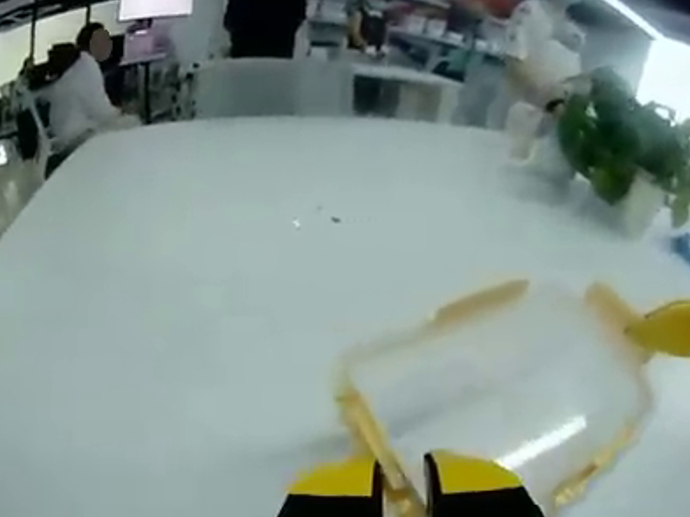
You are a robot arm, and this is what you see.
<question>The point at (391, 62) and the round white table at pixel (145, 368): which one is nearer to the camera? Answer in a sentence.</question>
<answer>Comparing the point at (391, 62) with the round white table at pixel (145, 368), the nearer to the camera is the round white table at pixel (145, 368).</answer>
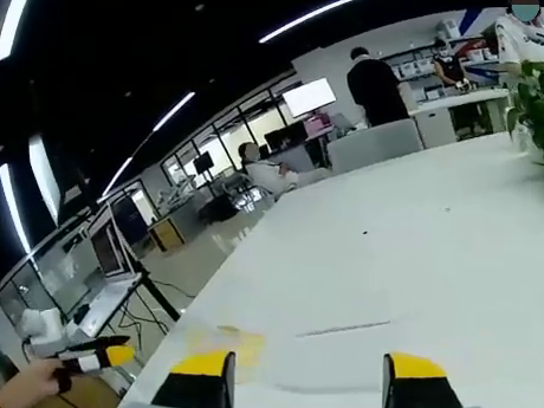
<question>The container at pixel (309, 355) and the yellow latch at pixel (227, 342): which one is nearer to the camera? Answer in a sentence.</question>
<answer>Comparing the container at pixel (309, 355) with the yellow latch at pixel (227, 342), the nearer to the camera is the container.</answer>
